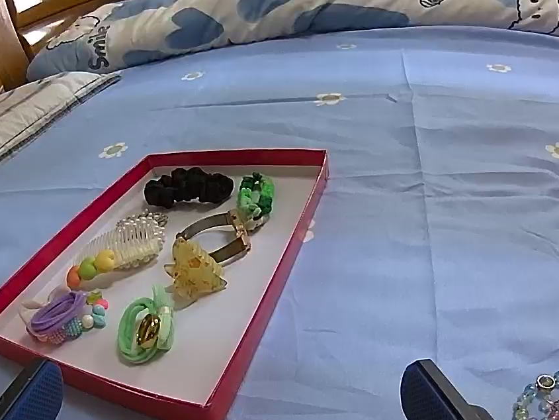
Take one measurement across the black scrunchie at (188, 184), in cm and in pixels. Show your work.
Physical size ≈ 9.2 cm
Opposite edges: (144, 190), (233, 183)
Size in the image = √((233 − 144)² + (190 − 183)²) = 89 px
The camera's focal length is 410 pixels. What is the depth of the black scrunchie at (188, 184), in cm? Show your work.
Depth = focal length × physical size ÷ size in the image = 410 × 9.2 ÷ 89 = 42.4 cm
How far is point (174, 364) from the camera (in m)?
0.242
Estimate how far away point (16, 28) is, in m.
1.069
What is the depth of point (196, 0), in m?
0.931
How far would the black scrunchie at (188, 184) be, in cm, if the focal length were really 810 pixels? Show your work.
Depth = focal length × physical size ÷ size in the image = 810 × 9.2 ÷ 89 = 83.7 cm
